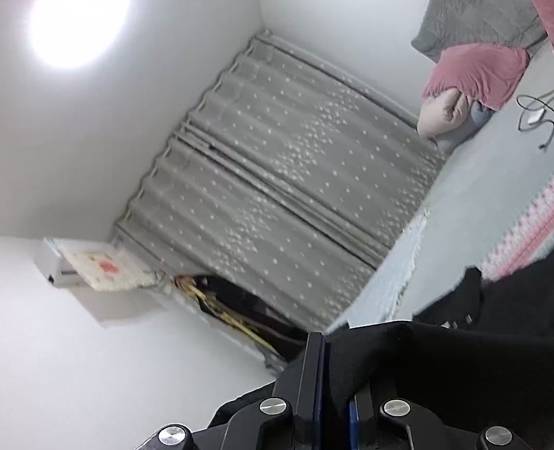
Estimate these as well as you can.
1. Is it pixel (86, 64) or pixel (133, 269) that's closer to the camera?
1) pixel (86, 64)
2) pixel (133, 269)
1)
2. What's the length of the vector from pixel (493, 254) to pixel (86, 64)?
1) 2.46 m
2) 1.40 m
1)
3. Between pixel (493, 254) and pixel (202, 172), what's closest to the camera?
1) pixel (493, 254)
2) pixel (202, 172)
1)
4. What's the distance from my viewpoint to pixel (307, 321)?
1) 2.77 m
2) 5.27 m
1)
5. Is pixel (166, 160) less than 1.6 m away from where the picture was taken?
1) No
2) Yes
1)
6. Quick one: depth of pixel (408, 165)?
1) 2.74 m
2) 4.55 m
1)
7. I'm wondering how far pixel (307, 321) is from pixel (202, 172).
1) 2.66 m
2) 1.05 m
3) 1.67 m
3)
